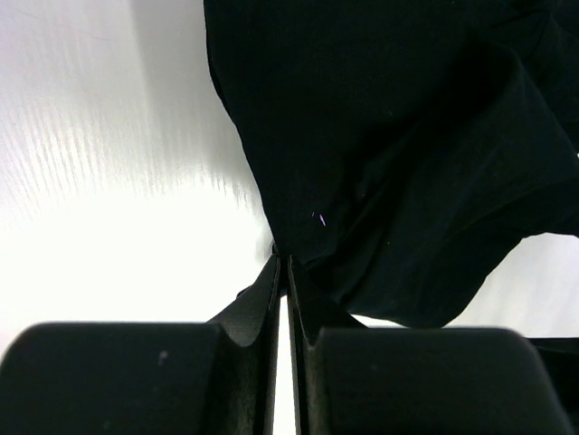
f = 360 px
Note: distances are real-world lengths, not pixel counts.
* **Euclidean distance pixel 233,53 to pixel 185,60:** 0.027 m
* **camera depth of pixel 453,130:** 0.210 m
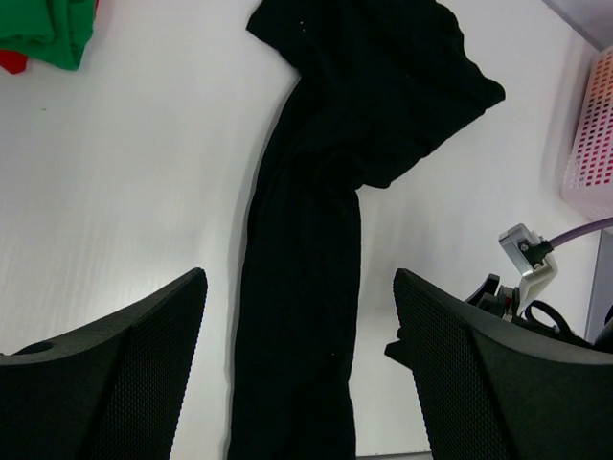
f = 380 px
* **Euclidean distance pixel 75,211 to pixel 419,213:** 0.375 m
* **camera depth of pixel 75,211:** 0.305 m
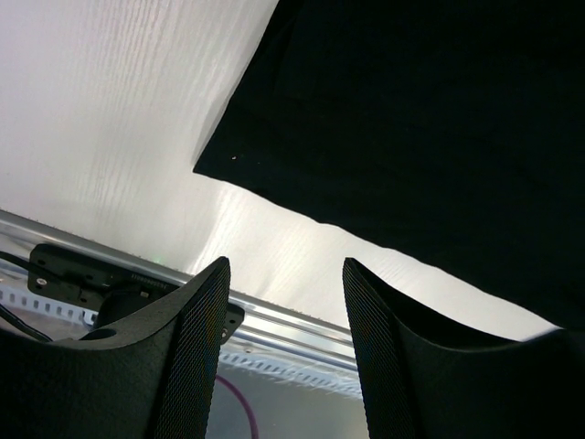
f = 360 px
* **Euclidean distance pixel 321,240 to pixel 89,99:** 0.193 m
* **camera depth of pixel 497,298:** 0.348 m
